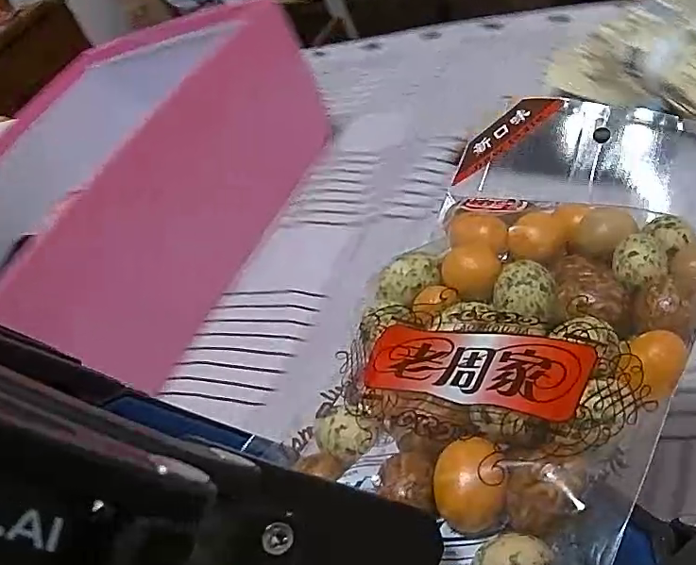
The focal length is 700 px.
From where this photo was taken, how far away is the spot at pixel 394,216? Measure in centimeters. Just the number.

38.0

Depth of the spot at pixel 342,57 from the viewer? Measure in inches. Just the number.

23.3

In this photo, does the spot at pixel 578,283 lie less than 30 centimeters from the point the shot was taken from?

yes

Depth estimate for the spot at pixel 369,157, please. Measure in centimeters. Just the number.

44.2

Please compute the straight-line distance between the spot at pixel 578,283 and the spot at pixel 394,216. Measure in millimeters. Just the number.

239

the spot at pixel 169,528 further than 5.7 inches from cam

no

